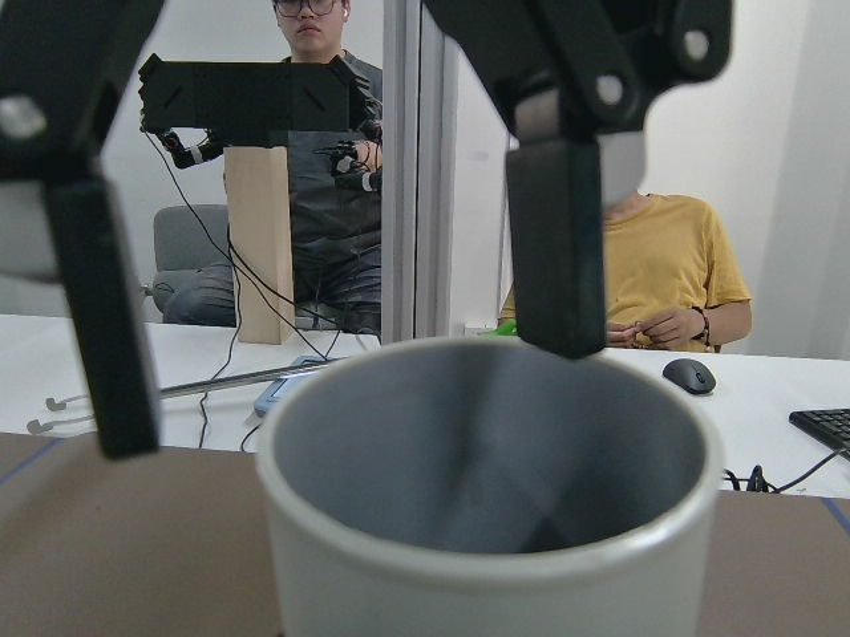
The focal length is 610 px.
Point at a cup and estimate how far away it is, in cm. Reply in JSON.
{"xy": [468, 487], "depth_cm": 15.7}
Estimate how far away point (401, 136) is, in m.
0.52
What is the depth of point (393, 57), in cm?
50.8
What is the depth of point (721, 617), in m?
0.45
